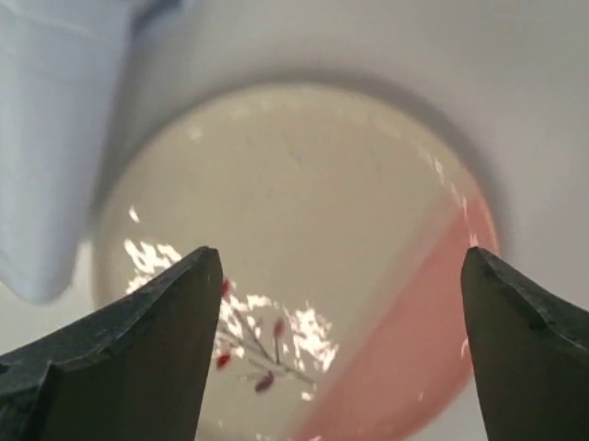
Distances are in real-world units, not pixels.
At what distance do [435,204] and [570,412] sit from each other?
0.226 metres

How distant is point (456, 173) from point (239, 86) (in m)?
0.119

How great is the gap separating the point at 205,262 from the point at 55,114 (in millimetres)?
143

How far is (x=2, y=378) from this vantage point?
7.2 cm

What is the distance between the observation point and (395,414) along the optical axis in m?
0.327

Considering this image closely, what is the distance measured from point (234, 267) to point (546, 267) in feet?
0.552

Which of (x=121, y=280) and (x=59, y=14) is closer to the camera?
(x=59, y=14)

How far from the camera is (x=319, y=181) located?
29.6cm

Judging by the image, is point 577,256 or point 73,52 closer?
point 73,52

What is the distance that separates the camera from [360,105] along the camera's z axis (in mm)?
286

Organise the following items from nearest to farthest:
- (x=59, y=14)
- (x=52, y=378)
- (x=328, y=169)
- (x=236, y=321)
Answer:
(x=52, y=378), (x=59, y=14), (x=328, y=169), (x=236, y=321)

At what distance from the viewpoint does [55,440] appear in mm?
67

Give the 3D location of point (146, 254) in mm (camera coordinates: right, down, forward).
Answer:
(-75, 17, 309)

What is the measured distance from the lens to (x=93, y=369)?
7.7 cm

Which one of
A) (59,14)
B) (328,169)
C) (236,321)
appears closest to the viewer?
(59,14)

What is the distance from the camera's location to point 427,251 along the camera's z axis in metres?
0.303

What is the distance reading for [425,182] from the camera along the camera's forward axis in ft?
0.967

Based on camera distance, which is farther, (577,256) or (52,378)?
(577,256)

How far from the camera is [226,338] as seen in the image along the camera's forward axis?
1.046 feet

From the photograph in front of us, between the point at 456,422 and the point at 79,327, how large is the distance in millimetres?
286

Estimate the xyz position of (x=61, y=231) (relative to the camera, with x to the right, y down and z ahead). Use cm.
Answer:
(-9.9, 0.4, 25.9)

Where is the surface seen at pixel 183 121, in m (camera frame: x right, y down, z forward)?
(-0.054, -0.049, 0.291)

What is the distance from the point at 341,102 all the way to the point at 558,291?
0.518ft
